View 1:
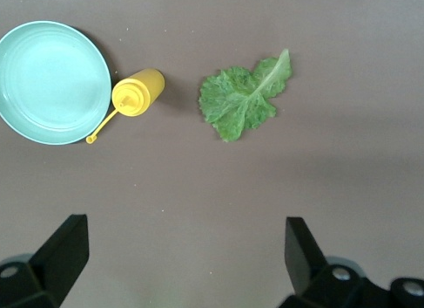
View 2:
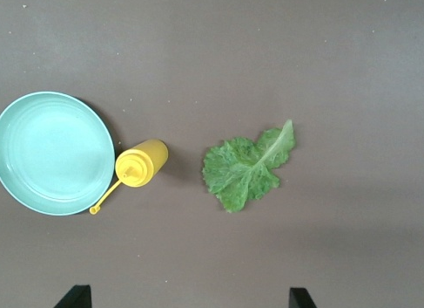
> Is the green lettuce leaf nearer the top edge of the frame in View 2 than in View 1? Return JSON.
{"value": "no"}
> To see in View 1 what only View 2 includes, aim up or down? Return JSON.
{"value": "up"}
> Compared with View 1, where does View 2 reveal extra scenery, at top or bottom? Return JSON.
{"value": "top"}
